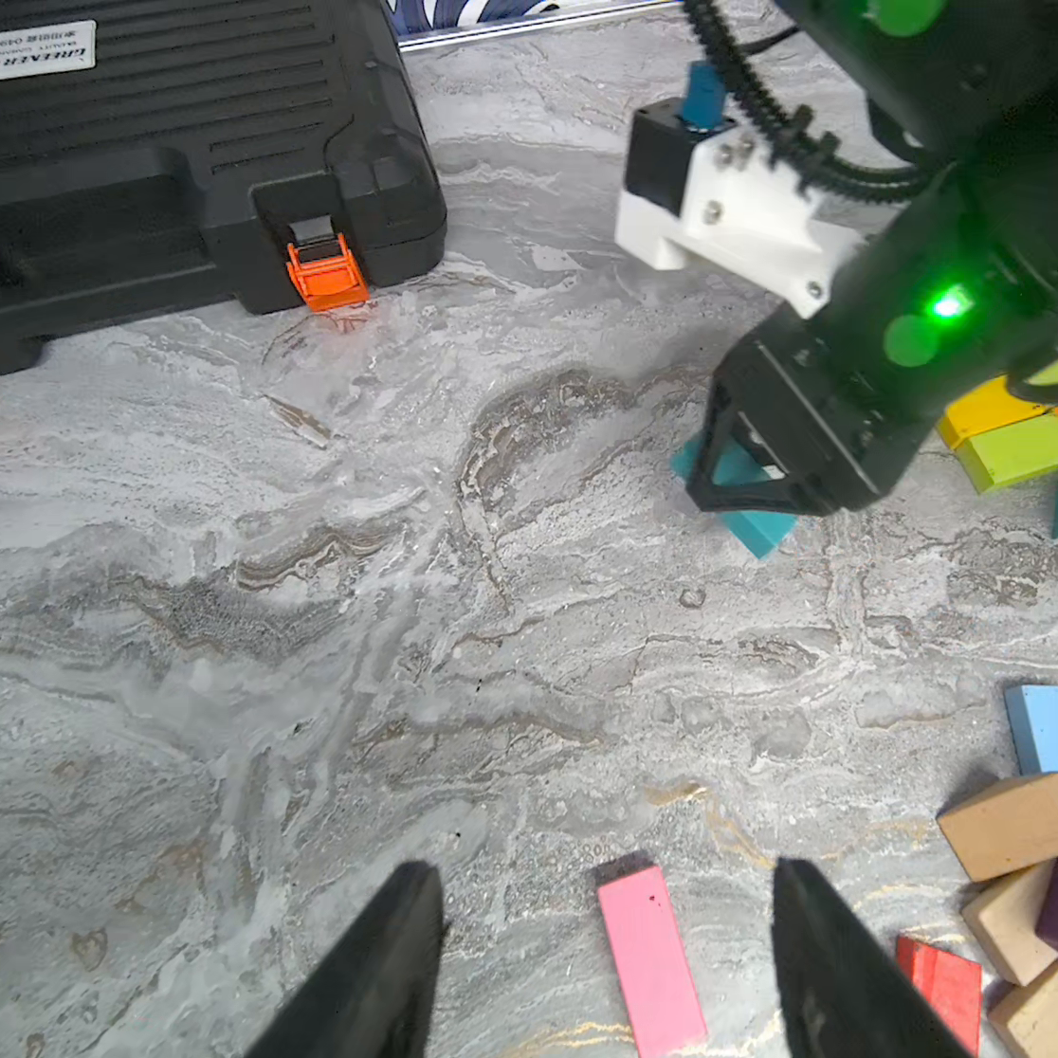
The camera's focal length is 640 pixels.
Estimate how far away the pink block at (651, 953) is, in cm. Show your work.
True size ≈ 3.0 cm
Edges: (614, 964), (683, 945)
Size in pixels = √((683 - 614)² + (964 - 945)²) = 72 px
Distance = focal length × true size / size in pixels = 640 × 3.0 / 72 = 26.7 cm
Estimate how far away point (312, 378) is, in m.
0.379
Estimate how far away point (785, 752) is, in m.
0.309
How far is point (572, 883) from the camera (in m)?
0.284
